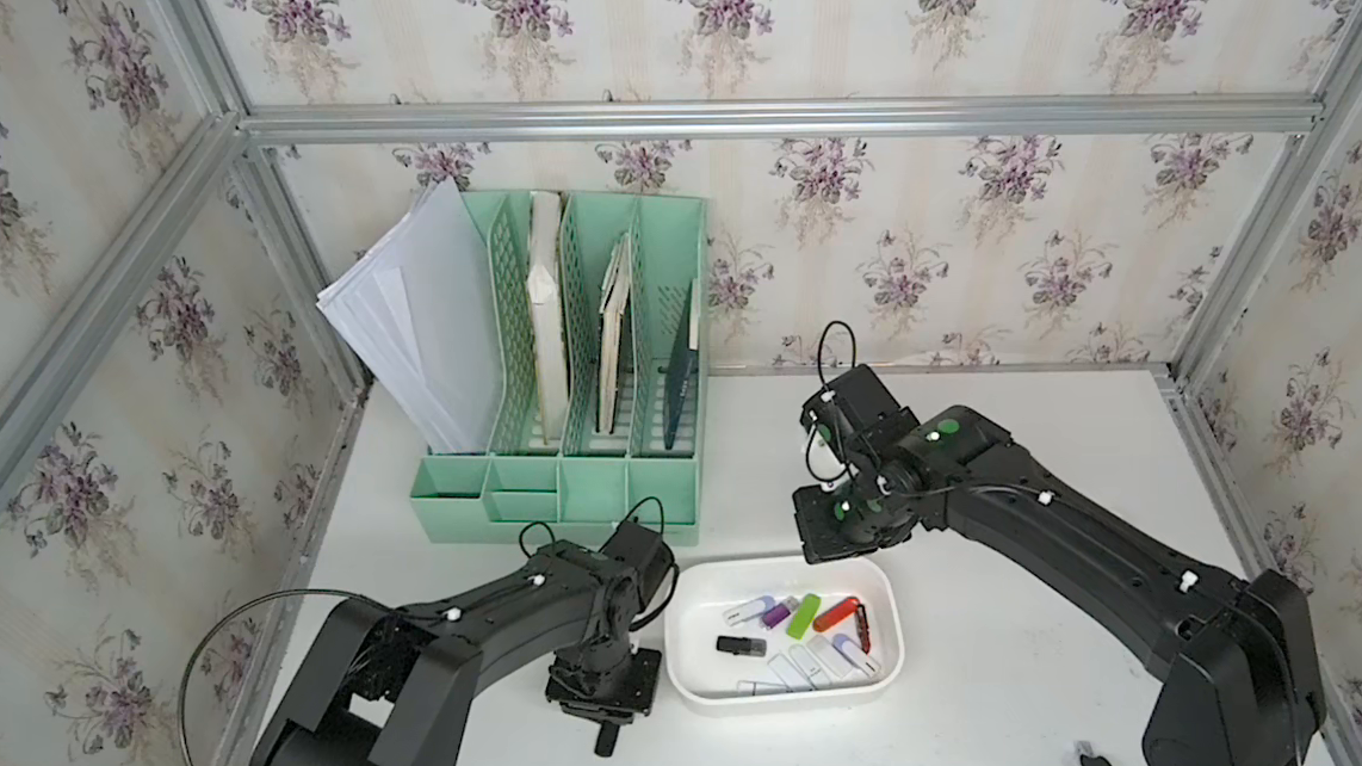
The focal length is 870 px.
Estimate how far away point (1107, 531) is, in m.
0.545
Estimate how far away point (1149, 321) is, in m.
1.239
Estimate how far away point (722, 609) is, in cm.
98.4
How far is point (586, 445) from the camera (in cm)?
115.6
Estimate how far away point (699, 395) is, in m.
1.082
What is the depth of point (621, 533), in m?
0.803
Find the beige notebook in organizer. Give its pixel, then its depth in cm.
(612, 348), 103.4 cm
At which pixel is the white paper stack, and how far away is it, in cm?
(441, 351), 99.4 cm
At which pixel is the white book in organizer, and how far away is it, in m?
(551, 352), 1.011 m
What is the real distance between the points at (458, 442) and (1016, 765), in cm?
72.8
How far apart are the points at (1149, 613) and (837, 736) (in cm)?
46.7
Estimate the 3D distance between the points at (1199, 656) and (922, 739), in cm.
47.8
